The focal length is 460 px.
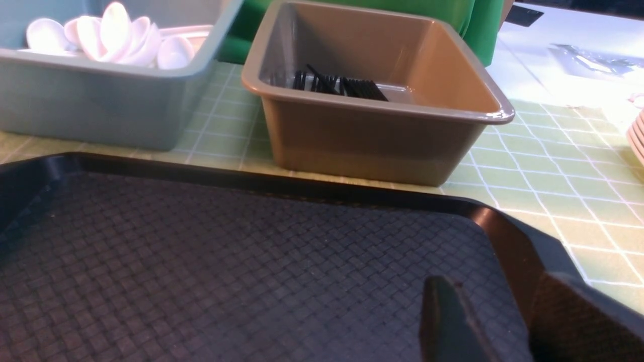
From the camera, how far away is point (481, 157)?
1.717 ft

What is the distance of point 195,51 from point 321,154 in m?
0.227

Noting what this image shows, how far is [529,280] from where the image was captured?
1.090 feet

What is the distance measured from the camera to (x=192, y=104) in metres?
0.493

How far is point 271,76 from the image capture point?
18.59 inches

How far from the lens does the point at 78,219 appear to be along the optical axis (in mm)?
348

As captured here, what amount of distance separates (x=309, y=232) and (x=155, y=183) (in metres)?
0.142

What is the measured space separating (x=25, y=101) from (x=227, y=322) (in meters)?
0.274

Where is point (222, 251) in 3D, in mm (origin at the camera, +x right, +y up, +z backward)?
(-81, -46, -342)

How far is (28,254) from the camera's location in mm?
313

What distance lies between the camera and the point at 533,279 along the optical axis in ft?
1.080

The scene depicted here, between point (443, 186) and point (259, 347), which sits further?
point (443, 186)

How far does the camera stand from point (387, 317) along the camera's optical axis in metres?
0.310

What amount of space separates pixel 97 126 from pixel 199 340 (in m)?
0.244

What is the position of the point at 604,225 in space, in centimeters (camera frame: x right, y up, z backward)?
(26.3, -3.5, -44.1)

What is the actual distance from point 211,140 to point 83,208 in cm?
15.4

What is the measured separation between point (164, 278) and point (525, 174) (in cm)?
38.7

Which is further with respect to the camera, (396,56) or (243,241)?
(396,56)

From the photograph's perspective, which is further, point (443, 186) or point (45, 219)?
point (443, 186)

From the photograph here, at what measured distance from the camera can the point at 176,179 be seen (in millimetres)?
402

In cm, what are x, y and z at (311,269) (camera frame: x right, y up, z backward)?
(-1.5, -6.0, -34.0)

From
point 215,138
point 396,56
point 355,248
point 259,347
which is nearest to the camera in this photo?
point 259,347

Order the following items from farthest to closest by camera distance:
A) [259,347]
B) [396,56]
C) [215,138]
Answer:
[396,56] > [215,138] > [259,347]
